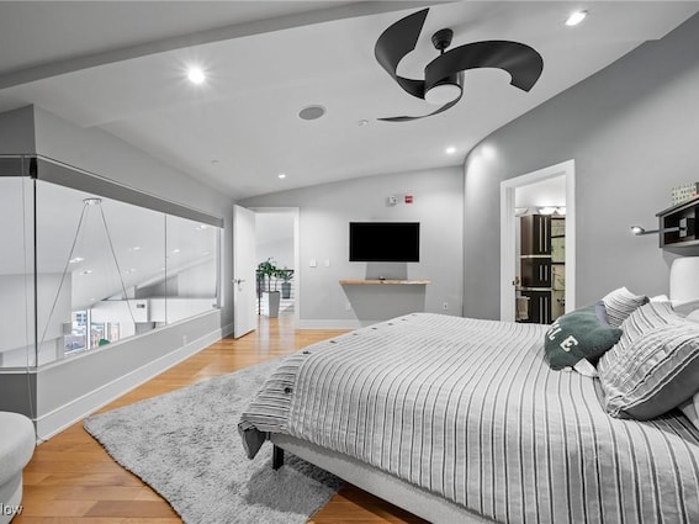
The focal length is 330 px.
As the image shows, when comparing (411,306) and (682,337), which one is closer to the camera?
(682,337)

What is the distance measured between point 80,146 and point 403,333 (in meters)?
2.75

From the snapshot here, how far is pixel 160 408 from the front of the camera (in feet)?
8.35

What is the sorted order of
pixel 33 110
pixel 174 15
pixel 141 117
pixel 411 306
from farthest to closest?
pixel 411 306
pixel 141 117
pixel 33 110
pixel 174 15

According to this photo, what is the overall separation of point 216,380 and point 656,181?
3.97 m

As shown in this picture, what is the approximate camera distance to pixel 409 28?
1.75m

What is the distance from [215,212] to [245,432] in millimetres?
3808

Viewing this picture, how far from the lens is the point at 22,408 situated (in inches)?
84.5

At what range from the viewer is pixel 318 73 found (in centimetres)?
228

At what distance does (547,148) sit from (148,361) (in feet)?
15.0

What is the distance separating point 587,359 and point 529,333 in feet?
2.53

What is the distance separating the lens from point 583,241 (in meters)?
2.96

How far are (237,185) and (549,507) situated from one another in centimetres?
479

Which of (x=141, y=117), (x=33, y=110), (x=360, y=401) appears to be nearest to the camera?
(x=360, y=401)

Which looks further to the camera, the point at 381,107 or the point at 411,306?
the point at 411,306

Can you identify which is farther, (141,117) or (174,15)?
(141,117)

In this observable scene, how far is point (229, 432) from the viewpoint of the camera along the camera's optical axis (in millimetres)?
2190

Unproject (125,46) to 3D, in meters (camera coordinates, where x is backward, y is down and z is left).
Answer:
(-1.80, -1.19, 1.23)

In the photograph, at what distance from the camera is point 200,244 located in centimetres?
459

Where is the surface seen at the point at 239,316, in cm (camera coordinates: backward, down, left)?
(-508, 84, 171)

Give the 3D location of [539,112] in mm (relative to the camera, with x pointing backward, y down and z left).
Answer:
(-3457, -1574, -2001)

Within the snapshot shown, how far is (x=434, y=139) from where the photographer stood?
13.8 ft

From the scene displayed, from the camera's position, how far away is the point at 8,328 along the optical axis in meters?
2.23
